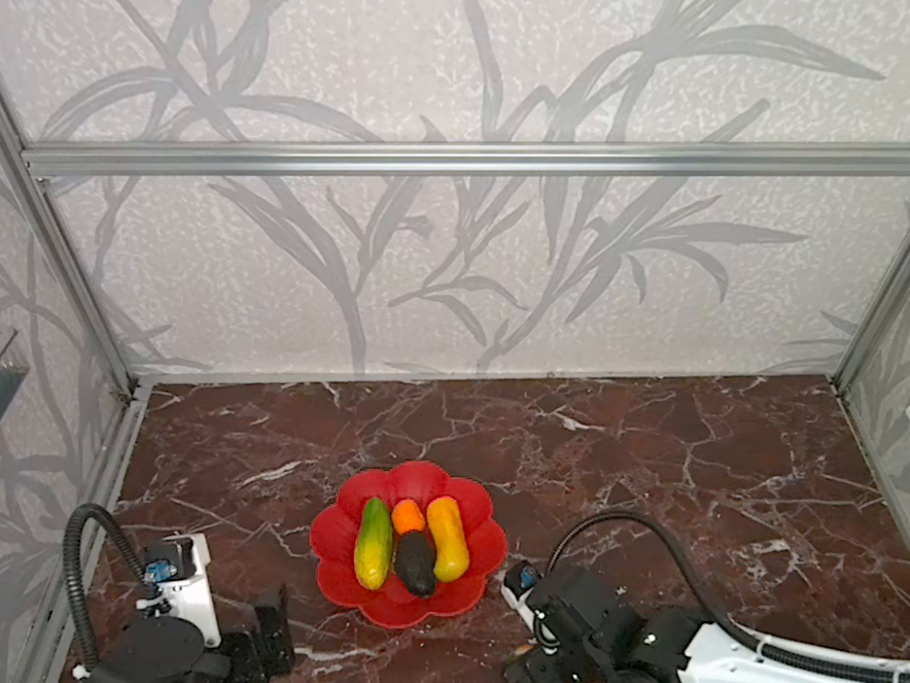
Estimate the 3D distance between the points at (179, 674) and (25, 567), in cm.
64.3
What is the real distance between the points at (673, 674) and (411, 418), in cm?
68.3
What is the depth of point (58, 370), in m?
1.096
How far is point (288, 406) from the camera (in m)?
1.208
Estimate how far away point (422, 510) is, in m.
1.039
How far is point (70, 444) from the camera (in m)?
1.132
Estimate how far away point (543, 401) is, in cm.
121.7
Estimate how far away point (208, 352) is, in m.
1.243
